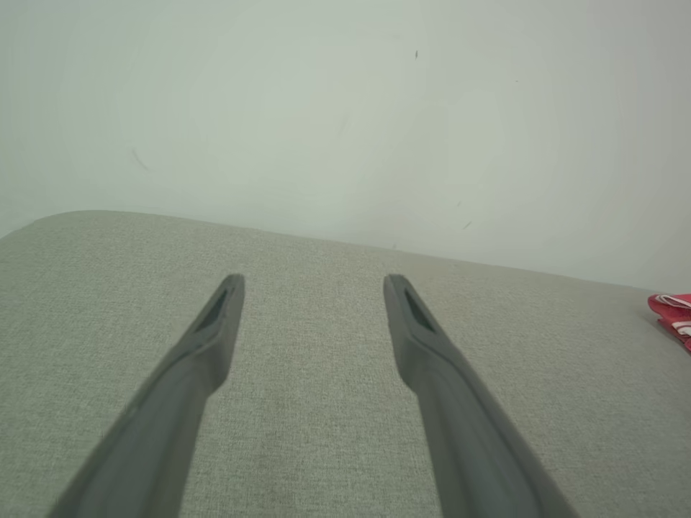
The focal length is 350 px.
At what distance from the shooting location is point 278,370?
255mm

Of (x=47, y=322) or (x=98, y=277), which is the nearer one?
(x=47, y=322)

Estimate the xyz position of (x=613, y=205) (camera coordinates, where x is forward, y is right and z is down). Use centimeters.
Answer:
(66.6, 47.8, -9.7)

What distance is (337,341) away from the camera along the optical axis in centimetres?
29.2

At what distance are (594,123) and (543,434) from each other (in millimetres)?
531

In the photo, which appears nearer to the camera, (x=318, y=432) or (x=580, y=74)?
(x=318, y=432)

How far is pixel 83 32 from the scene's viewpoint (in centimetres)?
42.7

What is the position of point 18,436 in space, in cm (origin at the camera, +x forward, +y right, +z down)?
(17.9, -18.7, 10.3)

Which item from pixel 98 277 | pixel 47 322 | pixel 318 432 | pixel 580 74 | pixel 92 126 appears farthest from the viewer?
pixel 580 74

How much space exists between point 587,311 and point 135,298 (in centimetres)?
49.7

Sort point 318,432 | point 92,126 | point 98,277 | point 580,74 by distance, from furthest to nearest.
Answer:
1. point 580,74
2. point 92,126
3. point 98,277
4. point 318,432

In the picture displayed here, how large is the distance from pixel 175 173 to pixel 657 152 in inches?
31.75

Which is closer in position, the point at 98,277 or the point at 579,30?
the point at 98,277

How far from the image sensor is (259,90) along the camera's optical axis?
495 mm

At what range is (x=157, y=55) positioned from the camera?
1.495 ft

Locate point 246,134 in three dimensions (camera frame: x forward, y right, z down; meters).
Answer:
(0.525, -0.153, -0.192)

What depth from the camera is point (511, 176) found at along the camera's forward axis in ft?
2.012

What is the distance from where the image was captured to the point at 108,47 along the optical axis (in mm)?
441

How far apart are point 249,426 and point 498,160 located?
0.557 metres

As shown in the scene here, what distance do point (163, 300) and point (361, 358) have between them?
6.81 inches

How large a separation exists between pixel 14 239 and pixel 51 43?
302mm

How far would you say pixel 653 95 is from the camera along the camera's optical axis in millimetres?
570

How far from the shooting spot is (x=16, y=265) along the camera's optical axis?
0.969 ft
